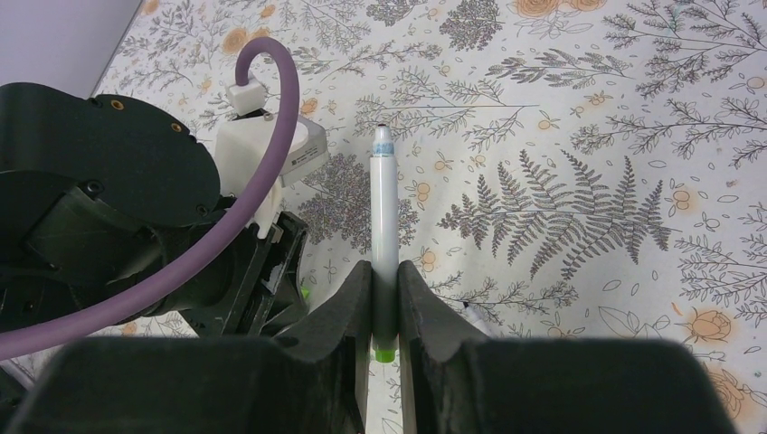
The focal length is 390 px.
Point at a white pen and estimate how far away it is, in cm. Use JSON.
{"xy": [383, 198], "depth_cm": 13.0}
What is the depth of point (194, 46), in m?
0.52
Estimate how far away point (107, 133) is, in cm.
13.1
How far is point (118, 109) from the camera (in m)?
0.14
